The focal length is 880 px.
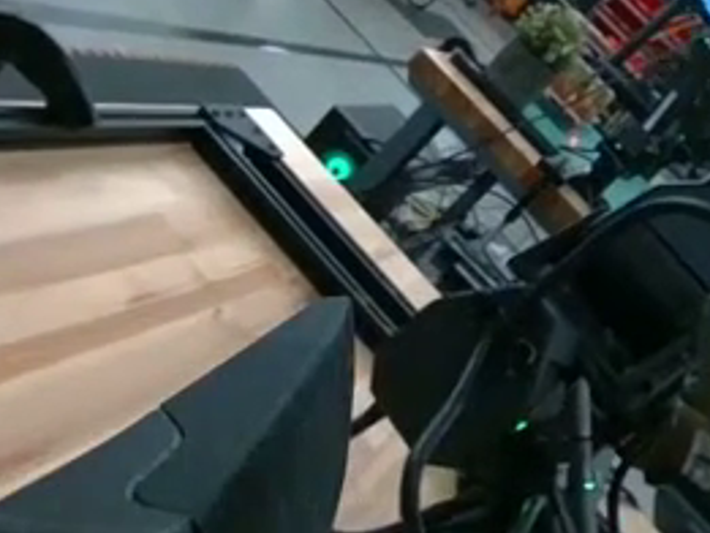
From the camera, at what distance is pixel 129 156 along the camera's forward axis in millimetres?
647

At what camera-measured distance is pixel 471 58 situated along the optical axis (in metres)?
1.891

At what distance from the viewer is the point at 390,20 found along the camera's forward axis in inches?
216.75

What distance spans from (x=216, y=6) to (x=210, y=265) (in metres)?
3.326

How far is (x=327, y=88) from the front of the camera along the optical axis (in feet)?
13.104

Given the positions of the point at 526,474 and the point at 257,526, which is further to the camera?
the point at 526,474

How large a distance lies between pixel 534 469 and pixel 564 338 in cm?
5.3

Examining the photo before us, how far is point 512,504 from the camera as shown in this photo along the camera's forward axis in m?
0.352

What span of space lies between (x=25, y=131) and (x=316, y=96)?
330.4cm

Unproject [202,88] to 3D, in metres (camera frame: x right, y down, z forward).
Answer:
(-0.519, -0.622, 3.089)

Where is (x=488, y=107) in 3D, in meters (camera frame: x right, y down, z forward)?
(0.267, -0.317, 1.720)

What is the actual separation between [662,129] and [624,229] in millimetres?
1463

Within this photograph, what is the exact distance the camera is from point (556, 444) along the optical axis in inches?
13.95

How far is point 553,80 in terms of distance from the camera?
75.22 inches

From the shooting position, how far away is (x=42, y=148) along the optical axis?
0.578 m

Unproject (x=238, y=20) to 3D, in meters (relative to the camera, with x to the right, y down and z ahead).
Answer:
(-0.496, -1.064, 3.798)

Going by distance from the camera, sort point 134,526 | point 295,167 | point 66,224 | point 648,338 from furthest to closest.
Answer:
point 295,167 → point 66,224 → point 648,338 → point 134,526

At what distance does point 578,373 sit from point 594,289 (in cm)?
4.4

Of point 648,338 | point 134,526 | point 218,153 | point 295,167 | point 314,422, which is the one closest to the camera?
point 134,526

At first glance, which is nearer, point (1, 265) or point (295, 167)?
point (1, 265)

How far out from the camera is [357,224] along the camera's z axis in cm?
81.6

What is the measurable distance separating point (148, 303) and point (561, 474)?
28.7 cm

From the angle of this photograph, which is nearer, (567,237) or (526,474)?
(526,474)
